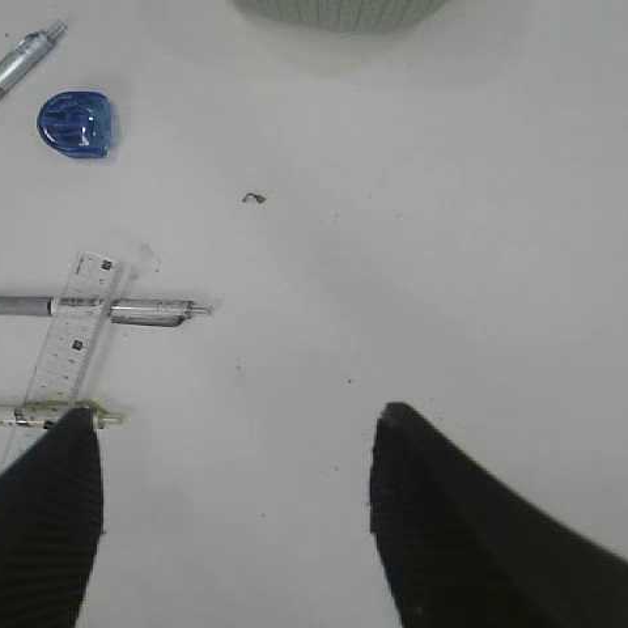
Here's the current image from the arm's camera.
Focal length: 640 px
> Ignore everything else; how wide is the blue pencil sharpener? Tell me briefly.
Around 1.7 inches, I'd say.
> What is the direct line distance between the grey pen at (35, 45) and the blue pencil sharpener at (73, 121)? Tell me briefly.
They're about 2.2 inches apart.
